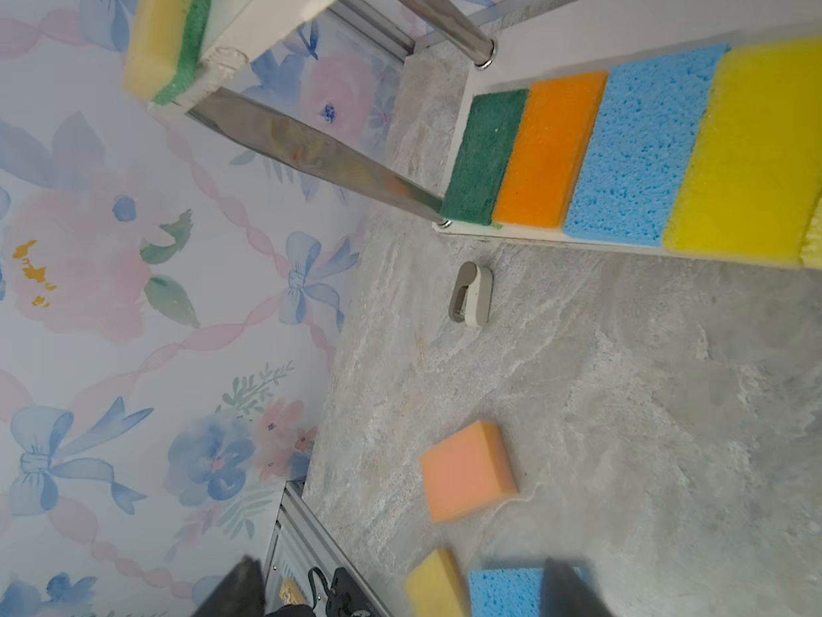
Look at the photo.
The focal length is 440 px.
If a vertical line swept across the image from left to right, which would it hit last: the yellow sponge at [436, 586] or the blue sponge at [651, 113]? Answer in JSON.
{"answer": "the blue sponge"}
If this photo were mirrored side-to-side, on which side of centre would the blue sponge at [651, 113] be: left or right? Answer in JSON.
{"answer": "left"}
